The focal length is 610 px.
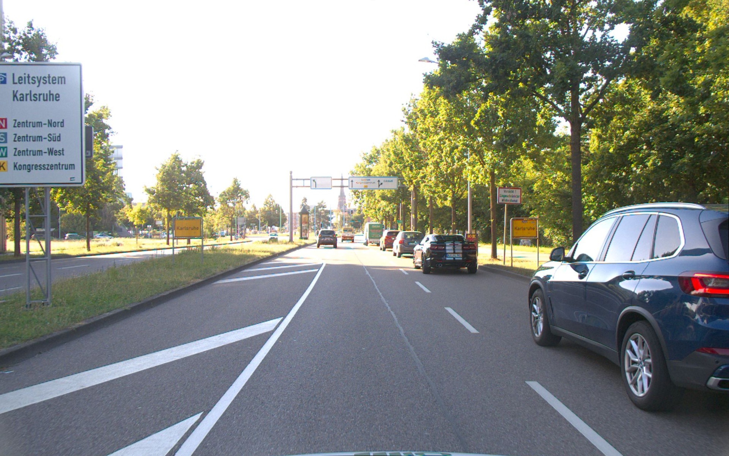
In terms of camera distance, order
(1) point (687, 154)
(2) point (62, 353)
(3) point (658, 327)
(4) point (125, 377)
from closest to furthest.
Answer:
(3) point (658, 327)
(4) point (125, 377)
(2) point (62, 353)
(1) point (687, 154)

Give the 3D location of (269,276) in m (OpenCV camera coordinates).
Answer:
(-3.25, 1.61, 19.68)

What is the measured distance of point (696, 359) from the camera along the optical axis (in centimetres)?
462

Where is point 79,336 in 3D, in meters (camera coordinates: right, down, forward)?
(-3.99, 1.46, 8.41)

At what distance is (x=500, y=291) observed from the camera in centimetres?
1529

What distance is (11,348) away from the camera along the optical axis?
23.3ft

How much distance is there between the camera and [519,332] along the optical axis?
30.6 feet

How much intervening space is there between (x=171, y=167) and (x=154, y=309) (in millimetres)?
57655

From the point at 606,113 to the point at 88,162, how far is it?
1646 cm

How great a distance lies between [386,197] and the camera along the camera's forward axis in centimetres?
6501

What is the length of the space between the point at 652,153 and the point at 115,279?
22877 mm

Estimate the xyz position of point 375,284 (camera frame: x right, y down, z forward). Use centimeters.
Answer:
(15, 160, 1727)

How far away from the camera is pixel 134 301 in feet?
37.0

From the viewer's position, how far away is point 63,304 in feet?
36.1

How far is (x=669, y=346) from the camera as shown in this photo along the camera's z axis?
16.3ft

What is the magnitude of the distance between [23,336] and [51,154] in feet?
12.8

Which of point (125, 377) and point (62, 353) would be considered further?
point (62, 353)

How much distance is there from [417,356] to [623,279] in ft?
8.92

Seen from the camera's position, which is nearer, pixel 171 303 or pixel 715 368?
pixel 715 368

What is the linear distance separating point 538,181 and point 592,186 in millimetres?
15808

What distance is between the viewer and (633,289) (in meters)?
5.62

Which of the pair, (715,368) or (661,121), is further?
(661,121)

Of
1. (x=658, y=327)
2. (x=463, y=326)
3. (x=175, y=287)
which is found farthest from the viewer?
(x=175, y=287)
